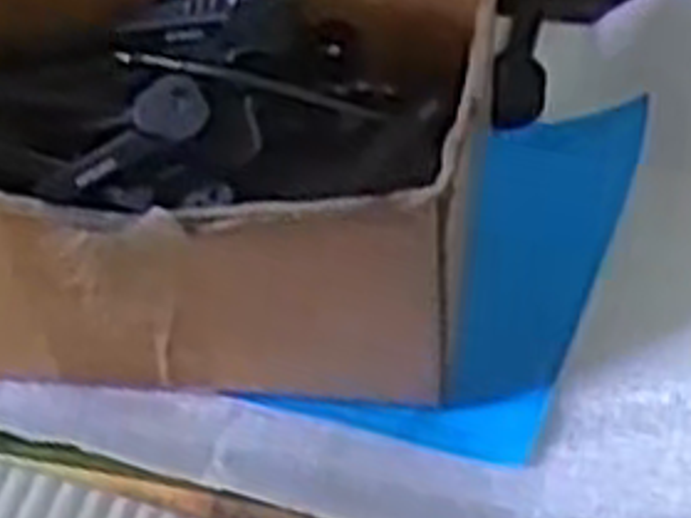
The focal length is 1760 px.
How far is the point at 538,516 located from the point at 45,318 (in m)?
0.125

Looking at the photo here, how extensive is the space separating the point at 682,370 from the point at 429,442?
6.1cm

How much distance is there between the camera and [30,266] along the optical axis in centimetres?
40.5

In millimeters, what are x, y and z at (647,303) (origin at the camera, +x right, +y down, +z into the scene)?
(74, 11, 432)

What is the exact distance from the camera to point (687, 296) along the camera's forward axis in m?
0.426

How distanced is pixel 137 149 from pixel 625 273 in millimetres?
125

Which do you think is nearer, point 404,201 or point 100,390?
point 404,201

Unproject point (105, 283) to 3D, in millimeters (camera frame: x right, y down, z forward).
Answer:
(-56, 6, 410)

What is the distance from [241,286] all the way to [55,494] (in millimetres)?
74

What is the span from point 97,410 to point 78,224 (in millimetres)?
59

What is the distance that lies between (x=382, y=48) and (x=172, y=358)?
11.7 centimetres

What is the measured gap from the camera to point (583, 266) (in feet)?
1.486

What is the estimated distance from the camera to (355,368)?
0.425 metres

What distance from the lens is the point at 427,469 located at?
41.4cm

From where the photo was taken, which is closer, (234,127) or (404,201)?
(404,201)

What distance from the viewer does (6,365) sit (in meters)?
0.436

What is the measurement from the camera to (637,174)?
46.8 centimetres

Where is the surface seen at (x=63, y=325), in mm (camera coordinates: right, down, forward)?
(-68, 16, 421)

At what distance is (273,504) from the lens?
41.5cm

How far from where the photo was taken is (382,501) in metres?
0.410
